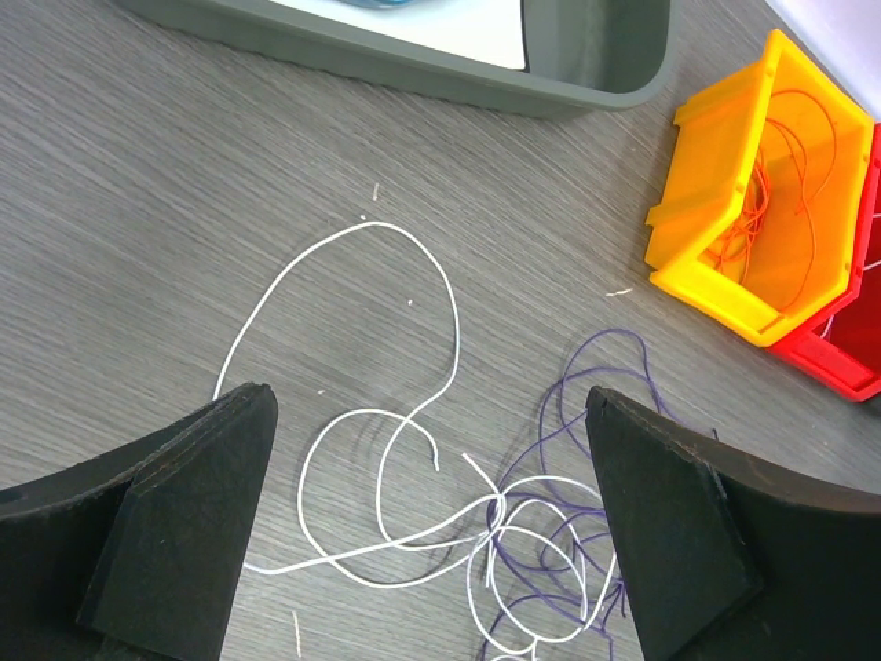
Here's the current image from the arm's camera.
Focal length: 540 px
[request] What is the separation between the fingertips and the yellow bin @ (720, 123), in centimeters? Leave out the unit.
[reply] 33.6
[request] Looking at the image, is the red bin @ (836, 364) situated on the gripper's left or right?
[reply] right
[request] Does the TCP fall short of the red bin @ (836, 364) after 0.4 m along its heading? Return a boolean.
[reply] false
